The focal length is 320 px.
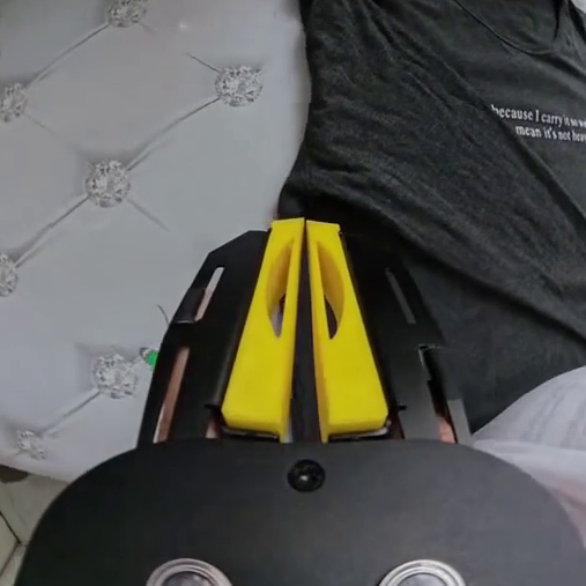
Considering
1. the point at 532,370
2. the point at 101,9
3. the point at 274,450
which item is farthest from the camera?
the point at 532,370

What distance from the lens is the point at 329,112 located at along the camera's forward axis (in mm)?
235

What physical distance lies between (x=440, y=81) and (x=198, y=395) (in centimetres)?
33.9

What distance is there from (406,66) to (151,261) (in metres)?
0.295

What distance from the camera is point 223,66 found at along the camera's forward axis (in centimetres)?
23.5

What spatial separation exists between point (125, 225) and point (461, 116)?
33.3 centimetres

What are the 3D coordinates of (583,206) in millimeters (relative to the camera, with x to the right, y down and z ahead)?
(374, -91, 304)

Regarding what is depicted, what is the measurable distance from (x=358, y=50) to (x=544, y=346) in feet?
1.282

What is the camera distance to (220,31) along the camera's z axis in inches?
8.96

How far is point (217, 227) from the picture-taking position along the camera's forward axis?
259mm

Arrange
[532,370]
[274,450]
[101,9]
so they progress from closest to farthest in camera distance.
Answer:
[274,450], [101,9], [532,370]

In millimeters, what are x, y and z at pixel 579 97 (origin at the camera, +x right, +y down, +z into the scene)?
(402, -248, 282)

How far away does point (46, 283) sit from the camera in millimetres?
245

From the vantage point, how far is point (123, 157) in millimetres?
237

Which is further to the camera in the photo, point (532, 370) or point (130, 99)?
point (532, 370)

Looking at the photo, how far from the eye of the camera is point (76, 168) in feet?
0.762

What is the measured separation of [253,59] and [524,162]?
1.007 ft

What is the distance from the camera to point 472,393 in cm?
31.2

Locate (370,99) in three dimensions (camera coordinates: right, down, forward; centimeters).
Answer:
(6.8, -16.9, 24.8)

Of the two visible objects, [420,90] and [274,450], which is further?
[420,90]

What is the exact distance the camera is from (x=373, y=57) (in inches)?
9.42

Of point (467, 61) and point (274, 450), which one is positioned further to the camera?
point (467, 61)
